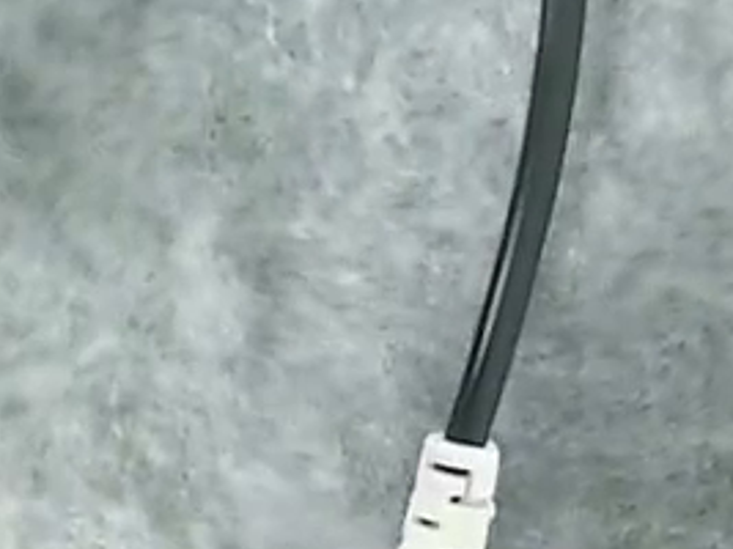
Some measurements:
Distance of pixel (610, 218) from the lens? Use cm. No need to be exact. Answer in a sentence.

Pixel (610, 218) lies at roughly 17 centimeters from the camera.

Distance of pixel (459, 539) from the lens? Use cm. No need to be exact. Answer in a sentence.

Pixel (459, 539) lies at roughly 15 centimeters from the camera.

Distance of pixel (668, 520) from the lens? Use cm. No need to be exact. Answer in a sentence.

Pixel (668, 520) lies at roughly 17 centimeters from the camera.

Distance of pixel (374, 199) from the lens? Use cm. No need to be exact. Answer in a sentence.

Pixel (374, 199) lies at roughly 17 centimeters from the camera.

